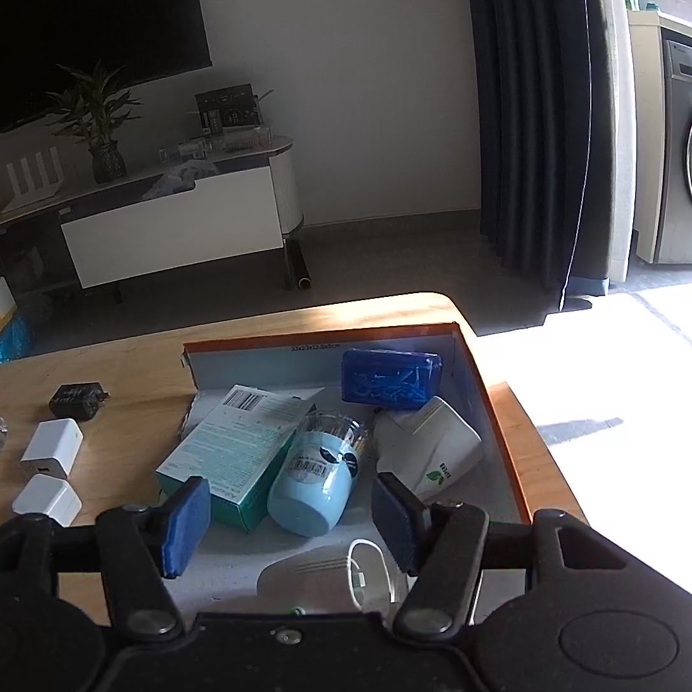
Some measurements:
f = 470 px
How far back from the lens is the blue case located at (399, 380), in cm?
About 28.6 cm.
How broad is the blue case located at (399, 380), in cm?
About 3.6 cm.
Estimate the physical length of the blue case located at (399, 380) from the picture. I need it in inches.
About 2.5 in.
